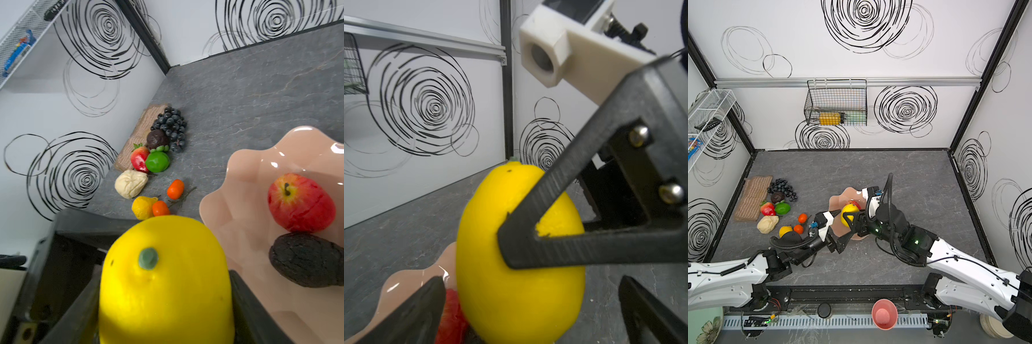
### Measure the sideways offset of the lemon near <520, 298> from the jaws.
left by 0.004m

